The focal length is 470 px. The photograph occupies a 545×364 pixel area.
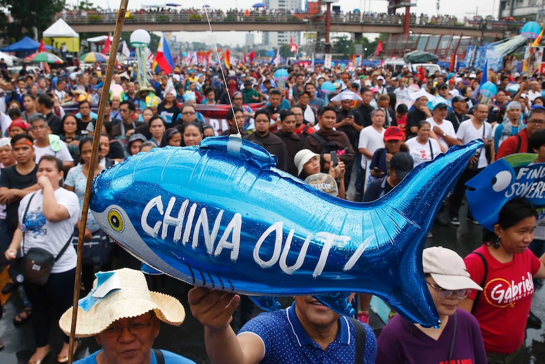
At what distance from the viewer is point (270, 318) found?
185cm

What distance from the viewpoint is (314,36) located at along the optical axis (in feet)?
187

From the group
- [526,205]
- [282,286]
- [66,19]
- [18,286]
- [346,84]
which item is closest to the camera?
[282,286]

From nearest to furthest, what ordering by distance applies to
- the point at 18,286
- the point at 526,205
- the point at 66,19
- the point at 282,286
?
the point at 282,286
the point at 526,205
the point at 18,286
the point at 66,19

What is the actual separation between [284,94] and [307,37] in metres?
55.5

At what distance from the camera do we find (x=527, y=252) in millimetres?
2779

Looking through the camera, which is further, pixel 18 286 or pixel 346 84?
pixel 346 84

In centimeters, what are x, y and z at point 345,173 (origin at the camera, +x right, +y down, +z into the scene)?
(96, -11, 621)

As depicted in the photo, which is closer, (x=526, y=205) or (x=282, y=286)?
(x=282, y=286)

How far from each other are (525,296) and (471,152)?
183 centimetres

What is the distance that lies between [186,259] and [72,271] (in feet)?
8.54

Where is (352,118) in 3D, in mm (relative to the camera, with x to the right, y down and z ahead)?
(1183, -935, 6984)

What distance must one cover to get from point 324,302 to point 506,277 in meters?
1.75

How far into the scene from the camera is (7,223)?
411 cm

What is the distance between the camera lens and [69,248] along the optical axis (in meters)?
3.46

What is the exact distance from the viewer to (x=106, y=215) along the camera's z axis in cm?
125

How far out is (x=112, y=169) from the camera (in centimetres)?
129

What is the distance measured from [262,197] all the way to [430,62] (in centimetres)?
2557

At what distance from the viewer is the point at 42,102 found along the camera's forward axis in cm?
703

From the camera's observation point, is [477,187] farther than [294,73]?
No

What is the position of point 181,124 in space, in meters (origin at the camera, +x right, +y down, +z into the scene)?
(-1.27, -0.81, 6.62)

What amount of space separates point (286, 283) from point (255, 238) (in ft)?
0.46

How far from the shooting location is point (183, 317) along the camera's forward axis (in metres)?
2.03
